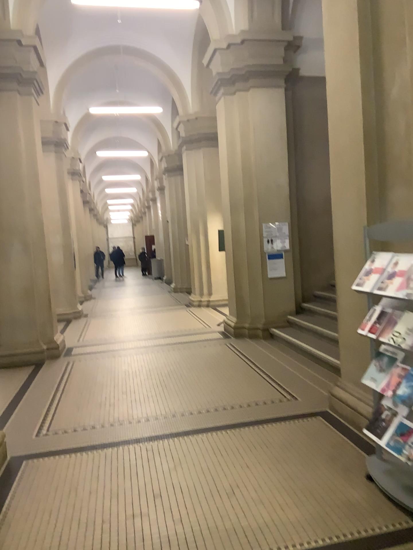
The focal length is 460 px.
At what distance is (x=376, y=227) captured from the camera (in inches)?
112

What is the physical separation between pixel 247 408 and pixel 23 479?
195 cm

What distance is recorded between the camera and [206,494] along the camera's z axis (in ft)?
9.20

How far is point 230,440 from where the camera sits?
3.52m

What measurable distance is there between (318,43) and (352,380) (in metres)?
2.87

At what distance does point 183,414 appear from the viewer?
13.5 feet

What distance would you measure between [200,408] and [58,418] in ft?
4.26

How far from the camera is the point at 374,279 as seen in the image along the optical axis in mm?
2637

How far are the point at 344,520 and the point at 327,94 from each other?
2.95 meters

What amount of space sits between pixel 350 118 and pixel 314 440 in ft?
8.11

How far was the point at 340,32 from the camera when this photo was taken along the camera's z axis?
11.2 feet

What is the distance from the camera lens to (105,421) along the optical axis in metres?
4.06

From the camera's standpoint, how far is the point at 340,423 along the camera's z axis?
12.2ft

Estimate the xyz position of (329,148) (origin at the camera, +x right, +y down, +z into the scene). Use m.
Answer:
(1.01, -0.99, 3.73)

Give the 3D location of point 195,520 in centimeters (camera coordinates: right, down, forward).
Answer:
(-6, 141, 256)

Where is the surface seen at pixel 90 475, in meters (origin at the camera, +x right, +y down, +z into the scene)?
(-0.79, 1.41, 3.12)

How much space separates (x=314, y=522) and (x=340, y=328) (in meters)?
1.82

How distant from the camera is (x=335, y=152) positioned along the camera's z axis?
3650 millimetres
